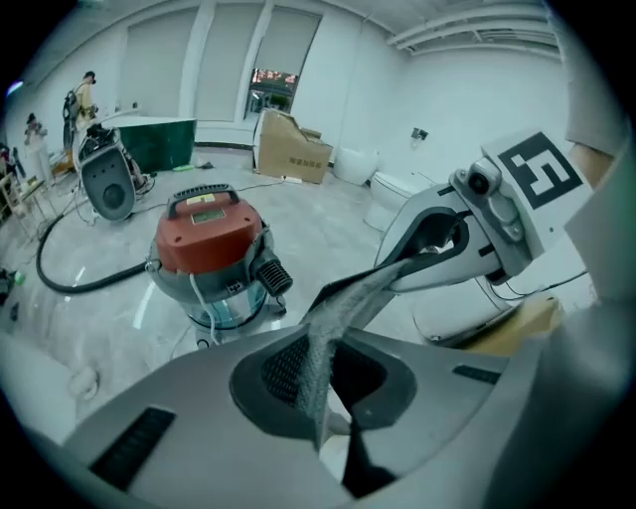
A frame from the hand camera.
Operator: Am I right that the spot at <441, 180> is closer to the camera than the spot at <369, 132>, or not? Answer in JSON.
Robot: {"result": true}
Operator: depth from camera for the spot at <215, 134>
(Unit: meters) A rough figure will do. Answer in JSON.
Robot: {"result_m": 1.8}
Operator: Let me check the distance from the spot at <369, 132> to the spot at <441, 180>. (Unit: meters) A rough figure will do. Answer in JSON.
Robot: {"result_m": 1.7}
Operator: What distance is the spot at <207, 339> from the camera at (meters)? A rough figure will do. Answer in JSON.
Robot: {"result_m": 0.4}
Operator: What is the distance between the spot at <426, 168> and the spot at <207, 339>, measured point to point (meters)? A rough figure will do. Answer in JSON.
Robot: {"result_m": 2.3}
Operator: what's the real distance the spot at <413, 306> to the spot at <241, 327>
(Unit: meters) A rough figure will do. Answer in JSON.
Robot: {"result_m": 0.9}
Operator: Work out how far the spot at <241, 327> is from the camera's viewpoint. (Unit: meters) A rough figure will do. Answer in JSON.
Robot: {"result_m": 0.5}
